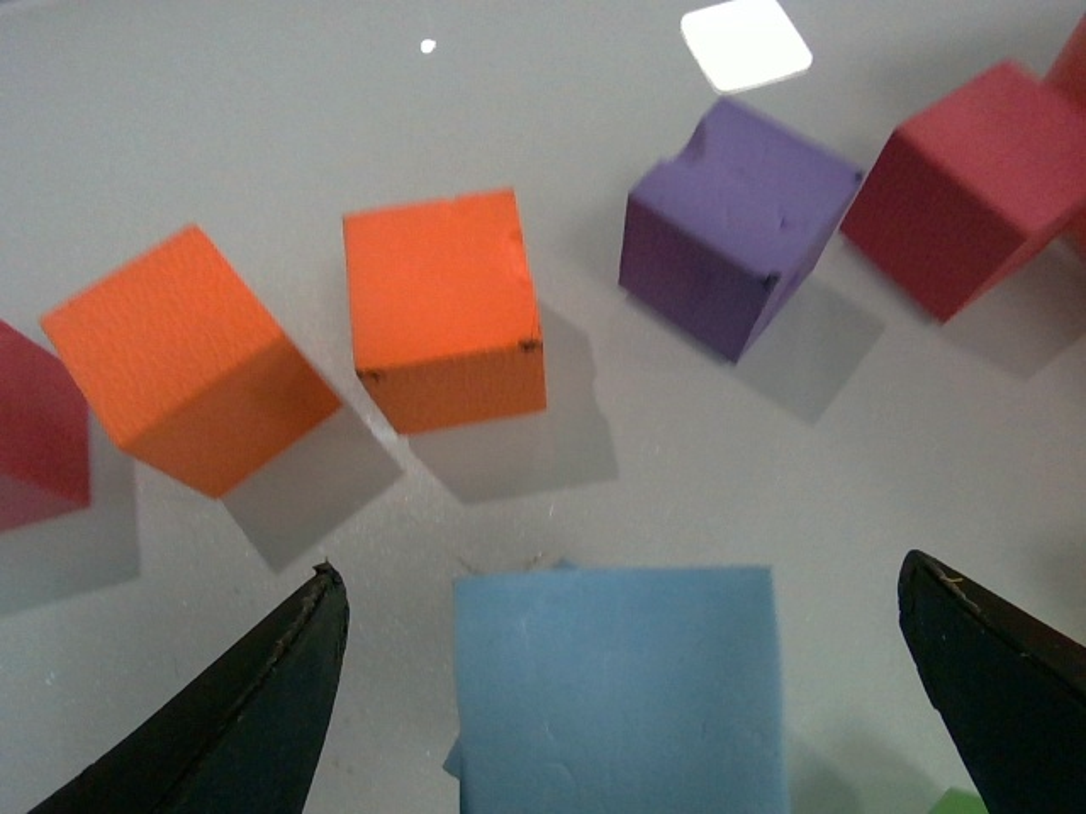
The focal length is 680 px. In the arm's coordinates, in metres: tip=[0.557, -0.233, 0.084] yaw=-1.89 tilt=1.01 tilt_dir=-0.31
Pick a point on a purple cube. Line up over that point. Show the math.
Purple cube: at (733, 219)
Where the gripper would land: (591, 594)
Gap right in the picture ~ 0.053 m
Gap up in the picture ~ 0.135 m
Picture right, in the arm's axes = (cos(yaw), sin(yaw)) = (cos(-1.89), sin(-1.89)) = (-0.314, -0.949)
Picture up, in the arm's axes = (-sin(yaw), cos(yaw)) = (0.949, -0.314)
Move = gap right * picture right + gap up * picture up = 0.053 * (-0.314, -0.949) + 0.135 * (0.949, -0.314) = (0.111, -0.093) m
Goal = tip + move = (0.557, -0.233) + (0.111, -0.093) = (0.668, -0.326) m
Length of the move = sqrt(0.111**2 + (-0.093)**2) = 0.145 m
Lined up already (within 0.02 m)? 0.145 >= 0.02, so no
